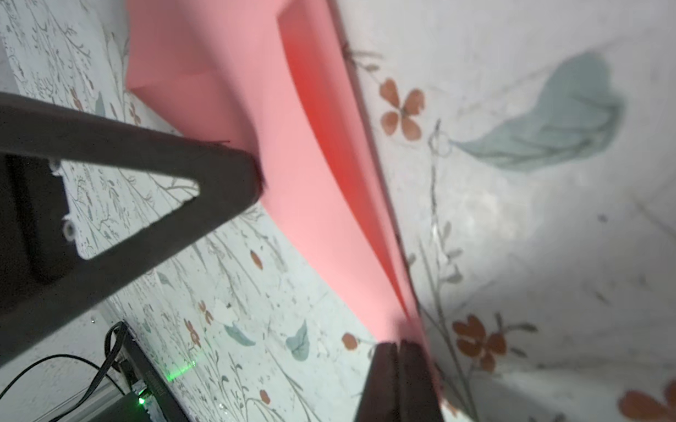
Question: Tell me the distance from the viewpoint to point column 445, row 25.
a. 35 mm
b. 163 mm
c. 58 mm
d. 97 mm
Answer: c

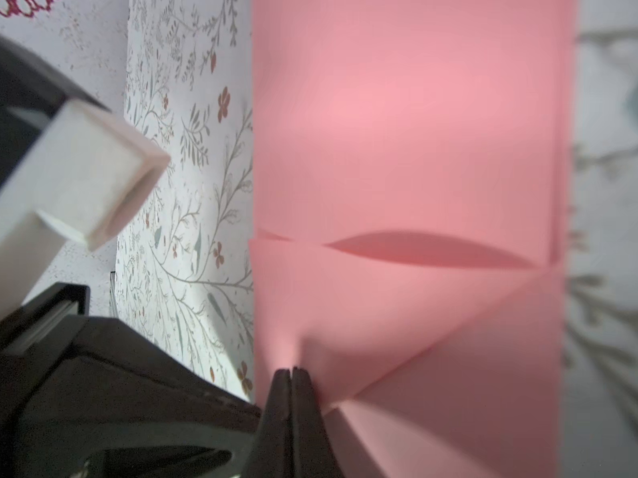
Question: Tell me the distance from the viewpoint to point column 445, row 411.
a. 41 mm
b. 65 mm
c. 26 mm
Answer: b

